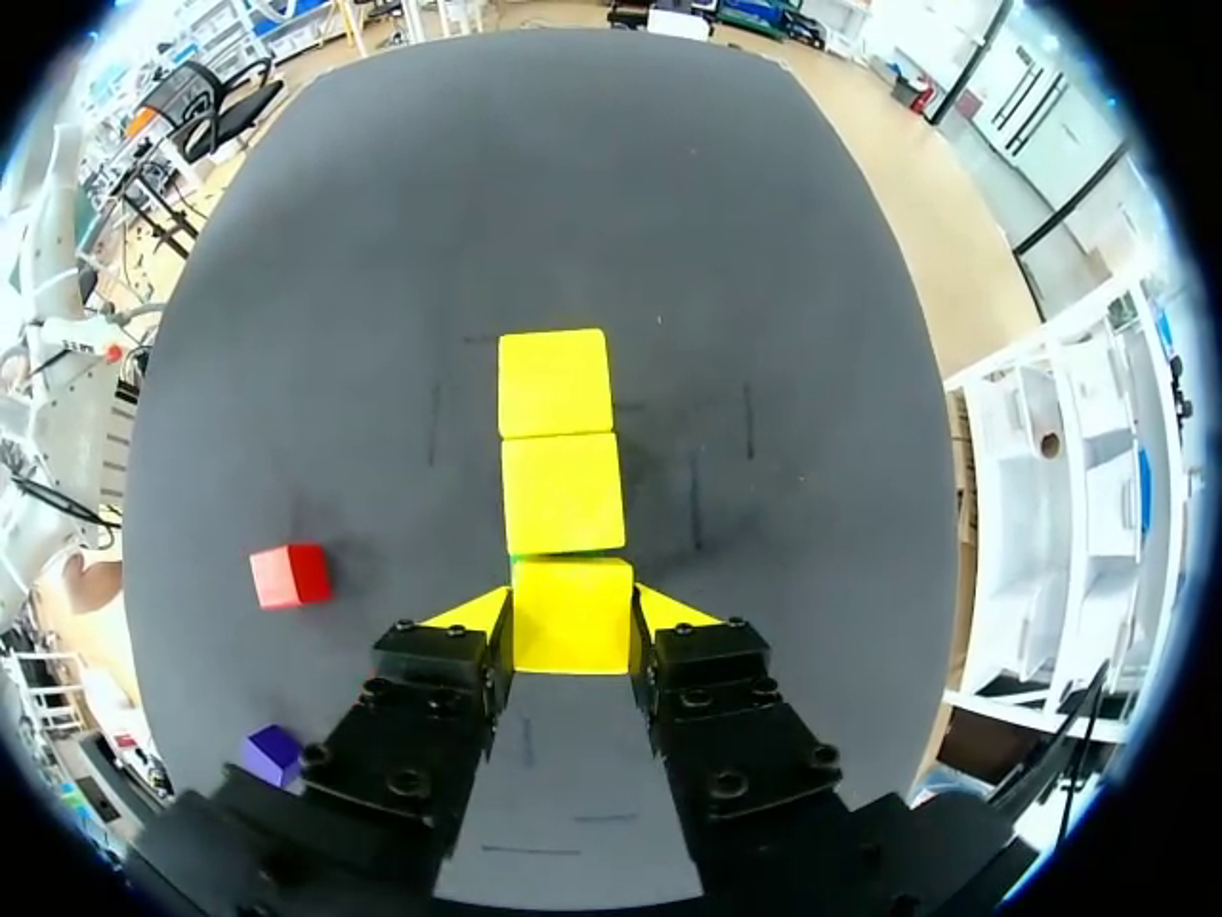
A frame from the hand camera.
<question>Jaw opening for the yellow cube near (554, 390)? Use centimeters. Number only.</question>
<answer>3</answer>
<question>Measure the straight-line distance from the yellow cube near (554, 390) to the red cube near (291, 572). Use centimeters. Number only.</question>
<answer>16</answer>
